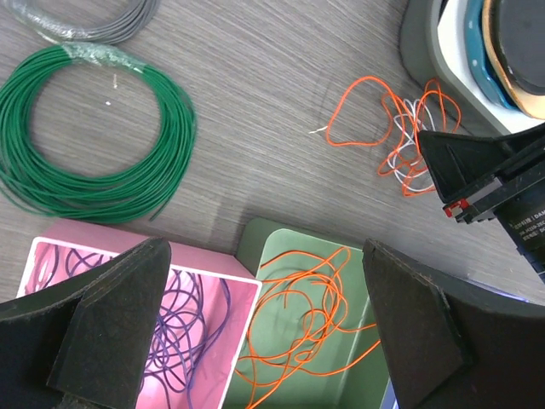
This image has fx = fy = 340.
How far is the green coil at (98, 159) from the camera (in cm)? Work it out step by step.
Actual span ≈ 13.1 cm
Endpoints: (98, 44), (98, 222)
Apparent span = 222 − 44 = 178 px
Depth = focal length × actual span / apparent span = 340 × 13.1 / 178 = 25.0 cm
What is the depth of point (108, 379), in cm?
9.4
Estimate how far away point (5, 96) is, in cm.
22.1
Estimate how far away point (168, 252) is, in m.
0.150
